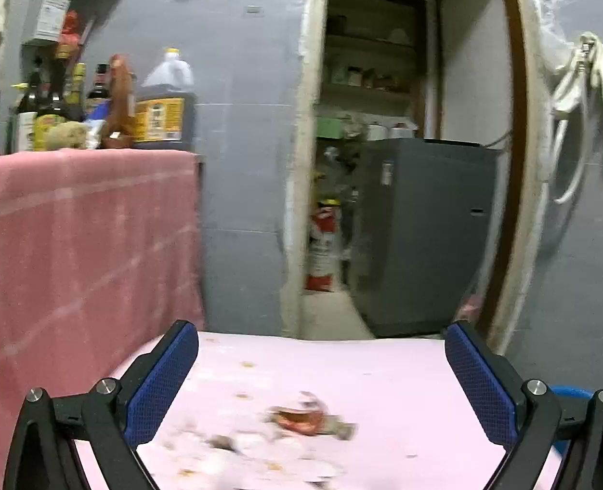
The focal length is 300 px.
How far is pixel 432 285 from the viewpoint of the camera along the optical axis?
1.151m

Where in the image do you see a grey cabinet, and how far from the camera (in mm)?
[428,232], 1082 mm

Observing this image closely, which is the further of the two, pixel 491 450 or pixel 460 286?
pixel 460 286

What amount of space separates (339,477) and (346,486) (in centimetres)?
1.2

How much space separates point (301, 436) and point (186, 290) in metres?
0.402

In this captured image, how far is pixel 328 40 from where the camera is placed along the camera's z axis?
165.4 cm

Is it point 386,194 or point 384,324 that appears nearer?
point 386,194

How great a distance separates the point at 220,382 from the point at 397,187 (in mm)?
929

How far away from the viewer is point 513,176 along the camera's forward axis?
76.8 cm

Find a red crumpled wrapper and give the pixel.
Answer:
[305, 417]

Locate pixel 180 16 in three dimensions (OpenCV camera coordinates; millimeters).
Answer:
(-316, -569, 532)

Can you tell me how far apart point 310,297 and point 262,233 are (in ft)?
3.235

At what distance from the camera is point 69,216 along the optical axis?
21.6 cm

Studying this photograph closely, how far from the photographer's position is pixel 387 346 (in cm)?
37.6

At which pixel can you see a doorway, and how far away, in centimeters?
(389, 203), 109.0 centimeters

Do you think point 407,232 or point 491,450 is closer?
point 491,450

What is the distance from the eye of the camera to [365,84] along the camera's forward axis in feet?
5.749

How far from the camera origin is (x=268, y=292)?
0.741m

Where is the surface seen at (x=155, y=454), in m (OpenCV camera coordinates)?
(-0.125, 0.174, 0.178)

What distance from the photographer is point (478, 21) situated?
100.4 centimetres

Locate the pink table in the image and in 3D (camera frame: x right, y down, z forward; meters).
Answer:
[389,377], at (0.102, 0.157, 0.313)

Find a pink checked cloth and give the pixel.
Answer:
(52,242)
